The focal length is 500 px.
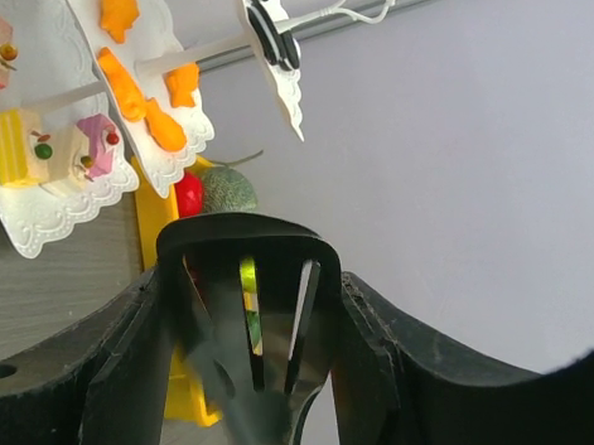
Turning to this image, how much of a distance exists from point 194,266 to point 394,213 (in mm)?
721

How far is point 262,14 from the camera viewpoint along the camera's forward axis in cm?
34.5

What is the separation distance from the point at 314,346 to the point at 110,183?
48.5 centimetres

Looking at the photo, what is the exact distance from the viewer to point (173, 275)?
0.132 m

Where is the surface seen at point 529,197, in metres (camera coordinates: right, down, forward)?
(0.357, -0.039, 0.786)

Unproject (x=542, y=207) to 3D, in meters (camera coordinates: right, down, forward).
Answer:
(0.375, -0.023, 0.780)

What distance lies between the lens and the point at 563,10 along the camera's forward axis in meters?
0.806

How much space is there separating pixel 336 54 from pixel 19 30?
540 millimetres

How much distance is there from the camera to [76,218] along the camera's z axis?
48.8 centimetres

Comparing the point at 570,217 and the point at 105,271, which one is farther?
the point at 570,217

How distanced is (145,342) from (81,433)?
0.039 meters

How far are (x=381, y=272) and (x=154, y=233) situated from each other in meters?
0.380

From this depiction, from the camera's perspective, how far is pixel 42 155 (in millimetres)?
420

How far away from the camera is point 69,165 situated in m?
0.463

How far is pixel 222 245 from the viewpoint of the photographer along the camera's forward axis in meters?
0.128

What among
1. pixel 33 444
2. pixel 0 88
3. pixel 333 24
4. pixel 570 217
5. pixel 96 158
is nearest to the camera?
pixel 33 444

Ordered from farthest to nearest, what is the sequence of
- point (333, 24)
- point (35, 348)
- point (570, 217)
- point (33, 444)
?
point (333, 24) → point (570, 217) → point (35, 348) → point (33, 444)

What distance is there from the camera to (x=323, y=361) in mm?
139

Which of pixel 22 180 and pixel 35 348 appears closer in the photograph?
pixel 35 348

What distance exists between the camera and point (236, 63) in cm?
91.8

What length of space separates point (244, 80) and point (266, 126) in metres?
0.103

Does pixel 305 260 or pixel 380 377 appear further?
pixel 305 260

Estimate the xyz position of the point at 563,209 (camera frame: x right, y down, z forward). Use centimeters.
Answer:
(40.2, -1.9, 77.3)
